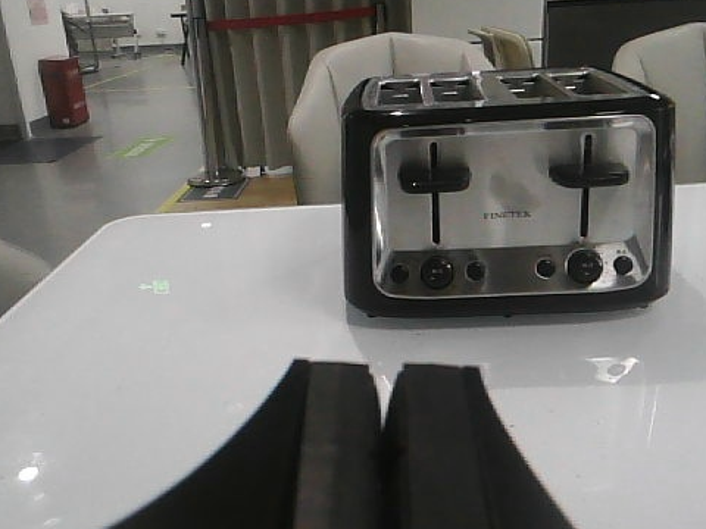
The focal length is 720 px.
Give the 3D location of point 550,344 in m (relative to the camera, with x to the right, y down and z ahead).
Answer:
(0.150, 0.061, 0.541)

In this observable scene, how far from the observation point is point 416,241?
0.56 m

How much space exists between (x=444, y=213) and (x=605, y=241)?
127 mm

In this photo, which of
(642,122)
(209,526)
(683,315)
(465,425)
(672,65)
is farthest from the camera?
(672,65)

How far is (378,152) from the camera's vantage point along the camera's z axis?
0.54m

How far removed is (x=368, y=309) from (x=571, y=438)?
20.7 cm

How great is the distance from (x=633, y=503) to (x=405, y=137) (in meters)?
0.29

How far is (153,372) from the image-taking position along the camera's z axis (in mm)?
550

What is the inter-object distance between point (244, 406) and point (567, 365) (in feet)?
0.75

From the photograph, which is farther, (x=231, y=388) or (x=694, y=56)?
(x=694, y=56)

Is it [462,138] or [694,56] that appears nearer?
[462,138]

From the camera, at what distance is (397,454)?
9.3 cm

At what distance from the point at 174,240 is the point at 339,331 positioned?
323 millimetres

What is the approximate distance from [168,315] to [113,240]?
24.4 cm

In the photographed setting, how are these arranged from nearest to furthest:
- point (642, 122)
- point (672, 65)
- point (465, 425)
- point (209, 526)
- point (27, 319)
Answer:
1. point (209, 526)
2. point (465, 425)
3. point (642, 122)
4. point (27, 319)
5. point (672, 65)

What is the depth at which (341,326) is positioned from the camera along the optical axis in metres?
0.60

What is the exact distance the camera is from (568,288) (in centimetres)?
55.7

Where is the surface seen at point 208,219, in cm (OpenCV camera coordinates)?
(-17.8, -5.5, 89.7)

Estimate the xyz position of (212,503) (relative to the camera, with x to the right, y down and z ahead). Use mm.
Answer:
(-15, 25, 78)

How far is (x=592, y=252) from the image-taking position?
0.55m

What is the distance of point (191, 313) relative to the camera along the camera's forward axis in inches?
25.35

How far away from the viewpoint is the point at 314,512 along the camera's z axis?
81mm

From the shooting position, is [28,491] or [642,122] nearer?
[28,491]
